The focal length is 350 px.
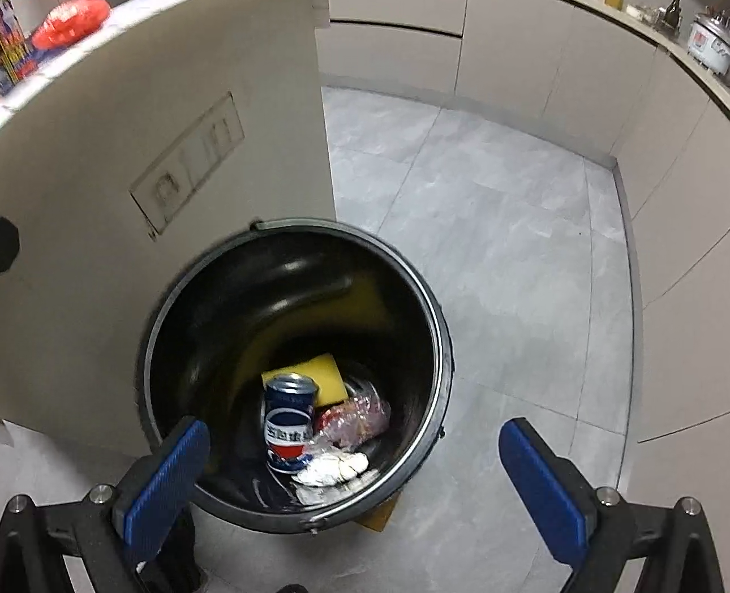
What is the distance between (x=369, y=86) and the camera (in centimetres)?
160.4

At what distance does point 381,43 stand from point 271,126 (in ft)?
4.342

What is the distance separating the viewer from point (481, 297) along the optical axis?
40.04 inches

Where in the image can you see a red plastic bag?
(70, 20)

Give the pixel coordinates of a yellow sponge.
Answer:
[318, 375]

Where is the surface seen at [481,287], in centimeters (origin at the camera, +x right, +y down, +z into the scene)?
(36.3, -3.0, 103.6)

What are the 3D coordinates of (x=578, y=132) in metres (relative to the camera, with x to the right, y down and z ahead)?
(1.027, -0.807, 1.304)

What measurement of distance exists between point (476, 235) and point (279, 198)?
0.770m

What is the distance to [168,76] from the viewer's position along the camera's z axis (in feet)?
0.827

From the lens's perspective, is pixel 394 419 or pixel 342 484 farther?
pixel 394 419

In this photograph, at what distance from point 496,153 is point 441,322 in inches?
55.59

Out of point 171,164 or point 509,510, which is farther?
point 509,510

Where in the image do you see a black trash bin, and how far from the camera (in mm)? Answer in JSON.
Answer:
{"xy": [179, 314], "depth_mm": 271}

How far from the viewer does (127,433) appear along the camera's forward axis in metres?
0.354

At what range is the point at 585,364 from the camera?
903mm

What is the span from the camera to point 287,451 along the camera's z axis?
1.190ft

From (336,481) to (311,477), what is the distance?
0.031 meters

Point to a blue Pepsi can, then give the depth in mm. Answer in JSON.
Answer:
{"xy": [288, 423], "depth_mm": 368}

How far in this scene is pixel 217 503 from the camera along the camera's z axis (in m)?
0.179

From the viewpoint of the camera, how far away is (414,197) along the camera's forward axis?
1.228 meters

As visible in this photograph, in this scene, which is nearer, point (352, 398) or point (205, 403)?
point (205, 403)
